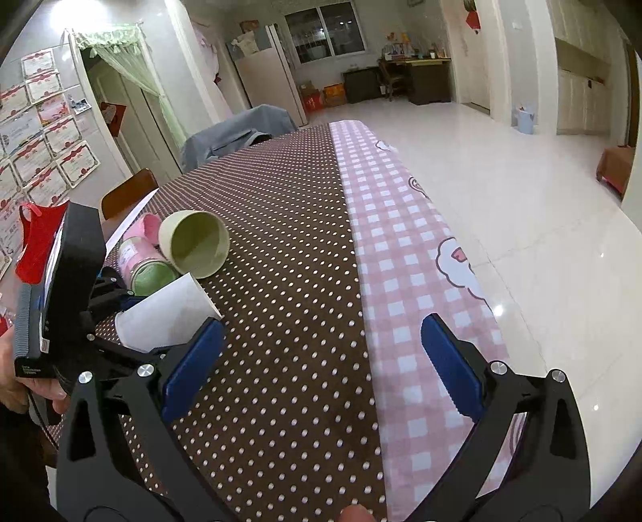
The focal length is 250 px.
Input: Which is the more distant of the spot at pixel <299, 69> and the spot at pixel <433, 85>?
Output: It would be the spot at pixel <299, 69>.
Input: Which is the more distant of the spot at pixel <352, 86> and the spot at pixel <240, 392>?
Output: It would be the spot at pixel <352, 86>.
Input: Which is the more distant of the spot at pixel <252, 312> and the spot at pixel <282, 260>?
Output: It would be the spot at pixel <282, 260>.
Input: Kindly provide the distance between the spot at pixel <240, 392> and the spot at pixel <282, 260>. I need it in m. No need to be exact.
Output: Somewhere around 0.14 meters.
Input: is the spot at pixel <302, 174> further away than 0.29 meters from cam
Output: yes
Input: Q: distance between the spot at pixel <302, 174> and the spot at pixel <352, 86> (m)? No need to be exact.
Output: Around 4.34 meters.
